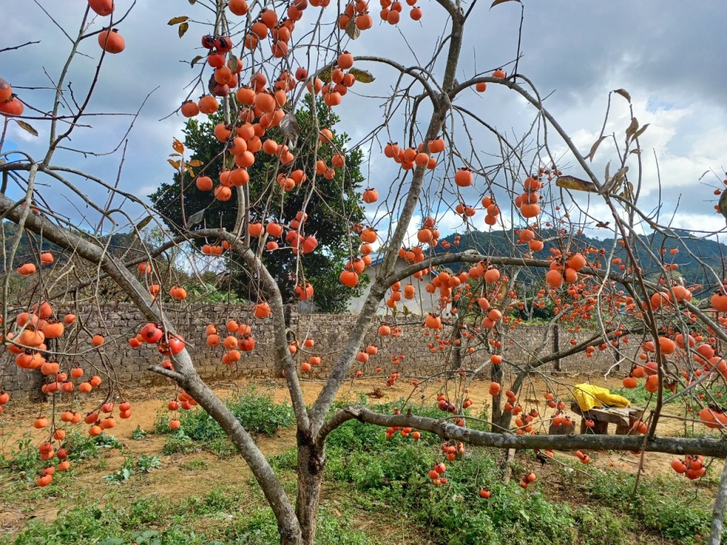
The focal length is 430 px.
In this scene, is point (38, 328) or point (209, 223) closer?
point (38, 328)

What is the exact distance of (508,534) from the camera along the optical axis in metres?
3.02

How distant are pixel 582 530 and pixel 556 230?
2.82 meters

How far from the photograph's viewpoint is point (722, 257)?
2318 mm

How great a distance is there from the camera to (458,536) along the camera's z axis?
3.02m

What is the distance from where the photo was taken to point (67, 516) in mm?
3131

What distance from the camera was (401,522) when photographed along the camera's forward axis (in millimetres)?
3283

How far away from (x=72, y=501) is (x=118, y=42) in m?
3.97

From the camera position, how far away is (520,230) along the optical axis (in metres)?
1.92

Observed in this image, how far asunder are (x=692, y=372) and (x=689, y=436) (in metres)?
2.47

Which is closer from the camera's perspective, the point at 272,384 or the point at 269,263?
the point at 272,384

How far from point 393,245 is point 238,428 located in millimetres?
1202

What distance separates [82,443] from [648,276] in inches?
236

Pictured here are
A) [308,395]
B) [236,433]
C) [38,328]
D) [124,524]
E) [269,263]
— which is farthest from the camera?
[269,263]

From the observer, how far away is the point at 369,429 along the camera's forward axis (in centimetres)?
527

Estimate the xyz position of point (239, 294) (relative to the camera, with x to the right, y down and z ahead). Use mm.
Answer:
(-3405, 615, 11797)

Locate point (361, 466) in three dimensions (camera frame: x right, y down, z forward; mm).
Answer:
(-17, 1898, 4195)

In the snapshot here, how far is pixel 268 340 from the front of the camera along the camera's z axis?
31.6 feet

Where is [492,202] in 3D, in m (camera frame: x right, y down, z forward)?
(0.58, -0.32, 1.95)

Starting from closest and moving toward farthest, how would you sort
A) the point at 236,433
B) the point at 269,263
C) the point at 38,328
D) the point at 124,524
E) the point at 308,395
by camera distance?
the point at 38,328, the point at 236,433, the point at 124,524, the point at 308,395, the point at 269,263

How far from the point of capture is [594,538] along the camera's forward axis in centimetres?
312

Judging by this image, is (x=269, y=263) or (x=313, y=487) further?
(x=269, y=263)

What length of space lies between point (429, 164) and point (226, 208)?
9804 millimetres
